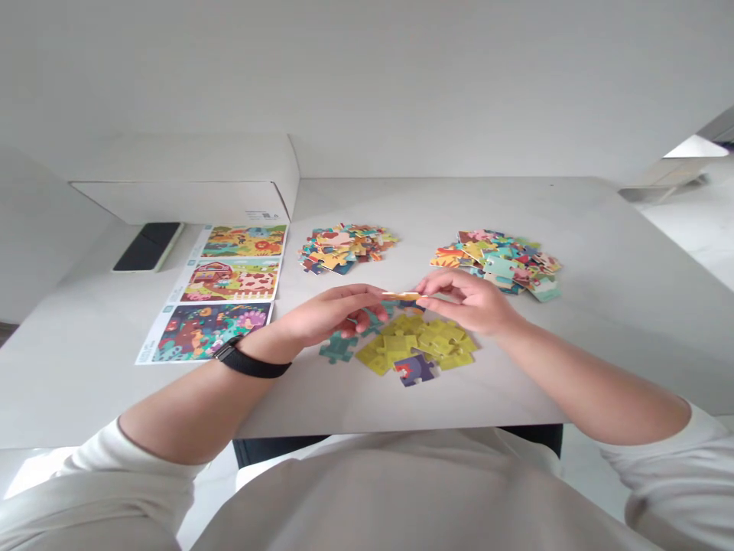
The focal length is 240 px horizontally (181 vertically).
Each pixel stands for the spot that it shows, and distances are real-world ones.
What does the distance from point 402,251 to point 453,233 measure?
13.0 cm

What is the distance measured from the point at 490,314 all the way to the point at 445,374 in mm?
143

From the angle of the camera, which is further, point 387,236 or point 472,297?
point 387,236

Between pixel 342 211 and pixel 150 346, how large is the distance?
48.2 centimetres

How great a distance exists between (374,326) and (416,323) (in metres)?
0.07

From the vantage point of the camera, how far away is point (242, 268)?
459mm

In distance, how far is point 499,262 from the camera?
0.44 m

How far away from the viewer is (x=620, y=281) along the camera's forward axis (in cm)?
44.8

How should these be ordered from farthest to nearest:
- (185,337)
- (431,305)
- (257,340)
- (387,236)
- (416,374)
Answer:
(387,236) > (185,337) > (416,374) > (431,305) > (257,340)

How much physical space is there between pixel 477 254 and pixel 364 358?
12.63 inches

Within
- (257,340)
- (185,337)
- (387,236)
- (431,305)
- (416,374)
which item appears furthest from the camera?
(387,236)

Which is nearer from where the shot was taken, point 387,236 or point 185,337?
point 185,337

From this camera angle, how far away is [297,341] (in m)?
0.28

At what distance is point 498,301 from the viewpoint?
0.28 m

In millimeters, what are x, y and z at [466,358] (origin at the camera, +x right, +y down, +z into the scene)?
(149, 164, 351)

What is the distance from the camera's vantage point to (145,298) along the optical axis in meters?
0.45

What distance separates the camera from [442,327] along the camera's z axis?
1.240 feet

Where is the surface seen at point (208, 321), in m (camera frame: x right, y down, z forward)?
(-0.256, 0.099, 0.385)

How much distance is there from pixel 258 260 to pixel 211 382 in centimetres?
29.5

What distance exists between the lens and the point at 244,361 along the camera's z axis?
25.8 centimetres

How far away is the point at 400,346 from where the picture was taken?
35.3cm

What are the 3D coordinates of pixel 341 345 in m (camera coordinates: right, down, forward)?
(-0.038, 0.143, 0.362)

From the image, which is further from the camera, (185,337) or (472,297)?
(185,337)
